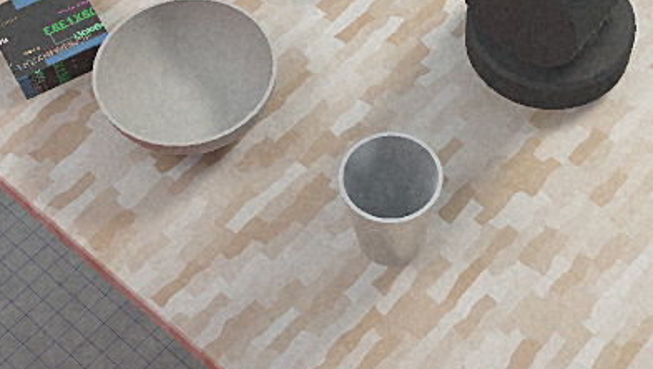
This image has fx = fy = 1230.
<question>What's the depth of the cup at 391,191 in this frame (centimeters)? No need to be exact.</question>
<answer>Estimated at 91 centimeters.</answer>
<question>What depth does the camera see the box at 47,35 at (centimeters)? No need to be exact.</question>
<answer>The depth is 99 centimeters.</answer>
<question>Out of the surface at 358,155 and the surface at 117,10, which is closer in?</question>
<answer>The nearer one is the surface at 358,155.</answer>
<question>How much distance lies between the cup at 391,191 and the box at 47,35, point to point (centimeters)? No need to be exact.</question>
<answer>Close to 30 centimeters.</answer>
